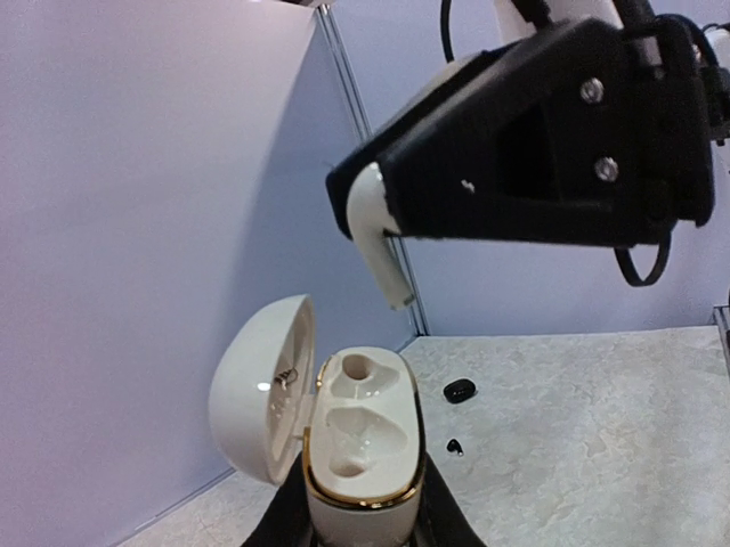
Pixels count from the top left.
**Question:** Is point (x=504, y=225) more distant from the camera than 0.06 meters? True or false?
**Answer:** true

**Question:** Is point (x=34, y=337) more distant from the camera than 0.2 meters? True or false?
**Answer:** true

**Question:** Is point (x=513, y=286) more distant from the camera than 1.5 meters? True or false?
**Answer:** false

